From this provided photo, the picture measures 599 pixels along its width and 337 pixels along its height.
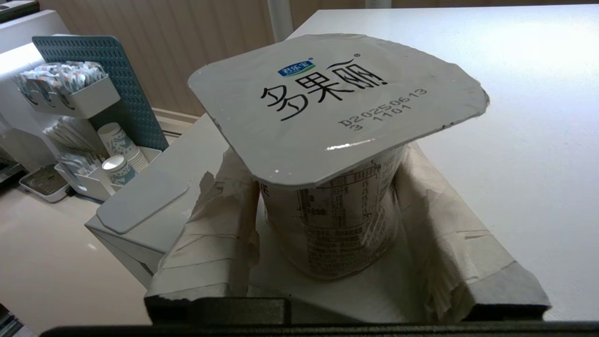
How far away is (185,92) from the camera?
1.039 meters

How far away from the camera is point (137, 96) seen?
0.711 metres

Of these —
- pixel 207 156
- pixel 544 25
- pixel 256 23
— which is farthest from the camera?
pixel 256 23

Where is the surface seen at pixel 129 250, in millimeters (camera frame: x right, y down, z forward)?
(-73, 35, 130)

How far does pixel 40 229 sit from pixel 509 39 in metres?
1.074

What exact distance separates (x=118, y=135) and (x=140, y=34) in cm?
38.7

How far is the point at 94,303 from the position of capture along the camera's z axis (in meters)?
0.625

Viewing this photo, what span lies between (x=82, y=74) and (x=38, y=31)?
0.499 metres

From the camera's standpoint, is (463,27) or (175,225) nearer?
(175,225)

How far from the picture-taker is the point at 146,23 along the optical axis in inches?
35.73

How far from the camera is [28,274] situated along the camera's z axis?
70.7 cm

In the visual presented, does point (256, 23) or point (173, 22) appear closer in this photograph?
point (256, 23)

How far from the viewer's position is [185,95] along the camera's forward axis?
41.21 inches

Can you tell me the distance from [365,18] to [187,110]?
0.923m

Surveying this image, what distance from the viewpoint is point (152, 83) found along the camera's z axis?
1.086 m

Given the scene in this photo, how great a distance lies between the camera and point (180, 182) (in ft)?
0.474

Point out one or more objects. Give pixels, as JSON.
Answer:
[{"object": "cup", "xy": [328, 107]}]

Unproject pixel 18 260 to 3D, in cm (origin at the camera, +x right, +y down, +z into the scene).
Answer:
(-69.2, 22.5, 74.3)
